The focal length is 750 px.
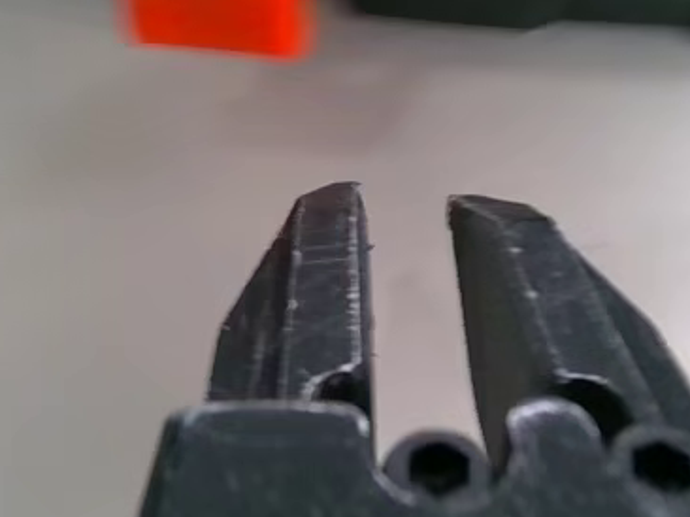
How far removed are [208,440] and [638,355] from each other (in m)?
0.039

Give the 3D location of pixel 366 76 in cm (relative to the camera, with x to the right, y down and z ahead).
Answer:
(0.5, -3.8, 15.2)

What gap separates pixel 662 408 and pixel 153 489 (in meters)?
0.043

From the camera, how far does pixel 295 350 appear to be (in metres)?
0.068

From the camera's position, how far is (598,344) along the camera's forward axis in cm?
6.9

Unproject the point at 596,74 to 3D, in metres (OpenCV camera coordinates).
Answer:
(0.053, -0.039, 0.153)

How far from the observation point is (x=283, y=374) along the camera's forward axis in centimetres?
6.7

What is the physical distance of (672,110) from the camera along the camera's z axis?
0.151m

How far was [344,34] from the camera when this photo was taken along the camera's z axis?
0.507 feet

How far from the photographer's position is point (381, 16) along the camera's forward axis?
0.150m

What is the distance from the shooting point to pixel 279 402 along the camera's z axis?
63 millimetres

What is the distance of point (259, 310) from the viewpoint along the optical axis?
0.244 feet

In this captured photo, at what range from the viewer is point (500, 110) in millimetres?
150

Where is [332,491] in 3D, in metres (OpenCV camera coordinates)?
(-0.001, 0.016, 0.054)

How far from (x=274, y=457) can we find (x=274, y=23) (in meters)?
0.074
